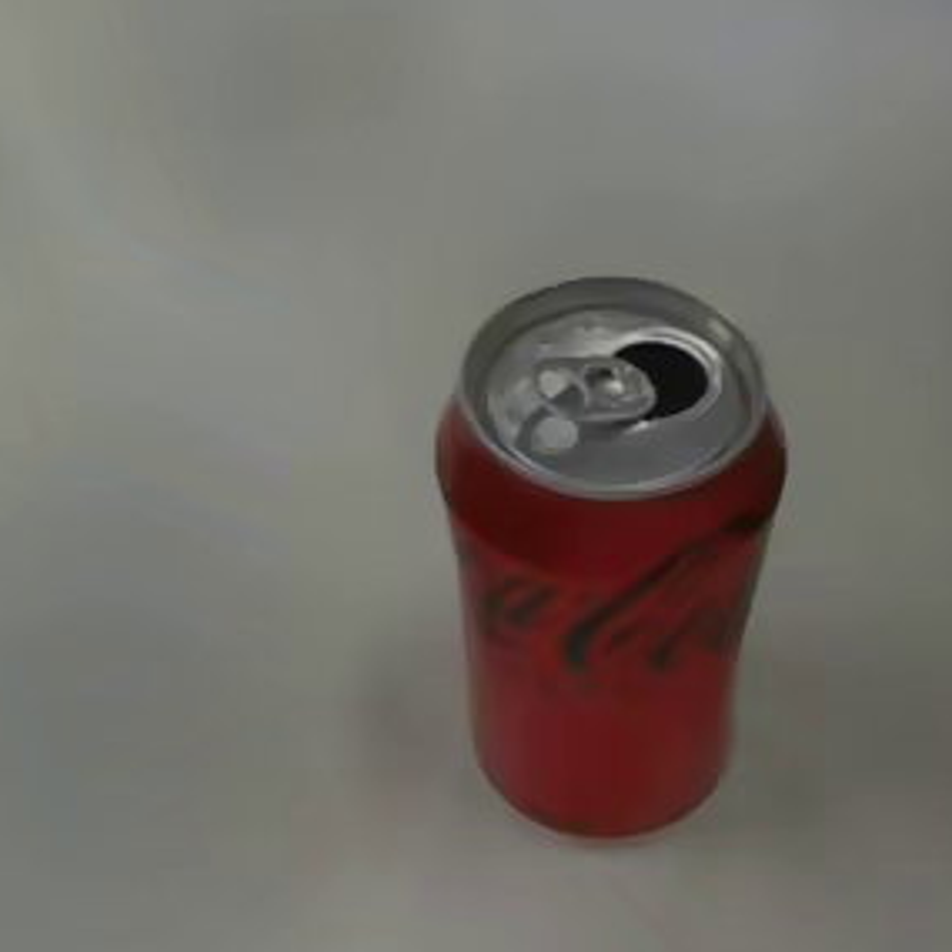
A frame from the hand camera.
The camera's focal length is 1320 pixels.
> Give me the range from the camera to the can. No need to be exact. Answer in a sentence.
Relative to the camera, the can sits at a depth of 9 in.
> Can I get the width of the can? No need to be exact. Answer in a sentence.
The real-world width of the can is close to 2 in.
